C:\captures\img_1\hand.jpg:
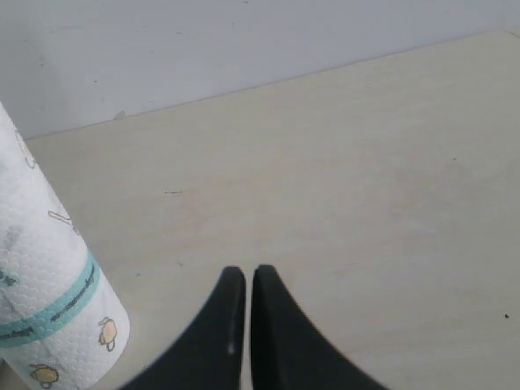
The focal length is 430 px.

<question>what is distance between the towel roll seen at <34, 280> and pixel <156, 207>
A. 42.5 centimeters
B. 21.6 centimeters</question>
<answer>B</answer>
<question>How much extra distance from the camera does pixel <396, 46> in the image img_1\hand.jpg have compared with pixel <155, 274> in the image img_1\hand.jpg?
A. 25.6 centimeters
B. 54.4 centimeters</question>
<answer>A</answer>
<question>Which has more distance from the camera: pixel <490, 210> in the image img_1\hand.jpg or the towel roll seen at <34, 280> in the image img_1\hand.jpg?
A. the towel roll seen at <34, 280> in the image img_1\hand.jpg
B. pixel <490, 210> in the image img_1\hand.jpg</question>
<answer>B</answer>
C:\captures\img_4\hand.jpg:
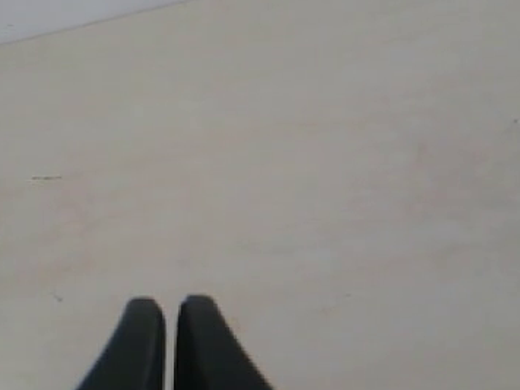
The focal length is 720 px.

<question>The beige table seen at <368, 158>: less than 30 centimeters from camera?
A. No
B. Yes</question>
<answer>A</answer>
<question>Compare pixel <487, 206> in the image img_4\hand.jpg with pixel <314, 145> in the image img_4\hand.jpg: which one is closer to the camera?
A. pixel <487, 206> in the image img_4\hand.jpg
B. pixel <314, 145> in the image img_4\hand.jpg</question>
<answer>A</answer>
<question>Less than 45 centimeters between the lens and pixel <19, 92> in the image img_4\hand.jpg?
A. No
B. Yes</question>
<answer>A</answer>
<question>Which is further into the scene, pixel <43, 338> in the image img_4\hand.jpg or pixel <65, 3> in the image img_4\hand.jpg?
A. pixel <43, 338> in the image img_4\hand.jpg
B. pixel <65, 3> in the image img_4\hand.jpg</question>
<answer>B</answer>
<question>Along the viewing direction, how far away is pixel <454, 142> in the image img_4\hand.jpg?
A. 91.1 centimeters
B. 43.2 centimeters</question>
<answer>B</answer>
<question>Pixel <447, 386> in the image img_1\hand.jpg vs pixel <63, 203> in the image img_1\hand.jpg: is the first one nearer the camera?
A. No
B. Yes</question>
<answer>B</answer>
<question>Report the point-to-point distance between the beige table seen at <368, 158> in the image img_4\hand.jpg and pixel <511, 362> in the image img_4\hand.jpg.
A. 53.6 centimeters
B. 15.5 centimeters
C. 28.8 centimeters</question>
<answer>B</answer>
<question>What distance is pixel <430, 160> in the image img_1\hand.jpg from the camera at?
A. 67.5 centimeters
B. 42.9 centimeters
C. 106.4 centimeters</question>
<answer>B</answer>
